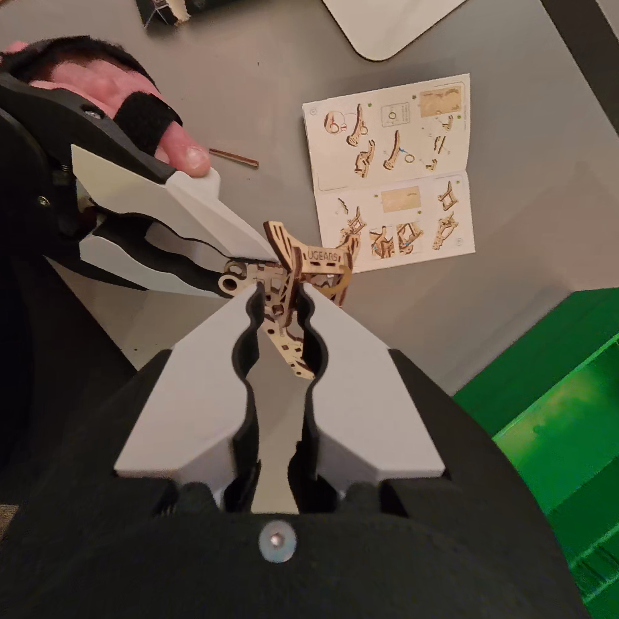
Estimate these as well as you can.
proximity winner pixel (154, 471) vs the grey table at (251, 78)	pixel (154, 471)
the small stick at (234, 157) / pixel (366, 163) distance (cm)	13.6
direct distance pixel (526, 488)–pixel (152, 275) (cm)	17.8
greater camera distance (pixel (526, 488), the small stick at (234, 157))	small stick at (234, 157)
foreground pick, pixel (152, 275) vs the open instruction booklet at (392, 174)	pixel (152, 275)
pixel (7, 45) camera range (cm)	30.5
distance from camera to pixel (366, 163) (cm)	34.3
